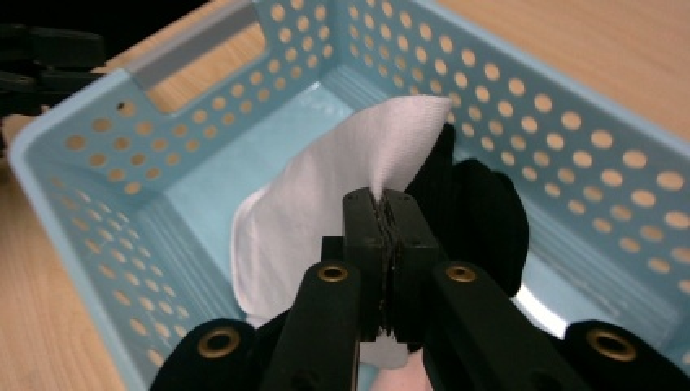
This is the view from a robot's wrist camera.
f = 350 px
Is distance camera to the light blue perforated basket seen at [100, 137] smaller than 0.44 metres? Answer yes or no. Yes
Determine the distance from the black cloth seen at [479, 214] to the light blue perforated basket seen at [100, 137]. The segment joining the black cloth seen at [479, 214] and the light blue perforated basket seen at [100, 137] has a length of 0.209 metres.
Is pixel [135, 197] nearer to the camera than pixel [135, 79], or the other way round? Out of pixel [135, 79] and pixel [135, 197], closest to the camera is pixel [135, 79].
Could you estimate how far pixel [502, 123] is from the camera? The camera is separated from pixel [502, 123] by 0.196 metres.
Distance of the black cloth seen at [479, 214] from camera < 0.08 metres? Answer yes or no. No
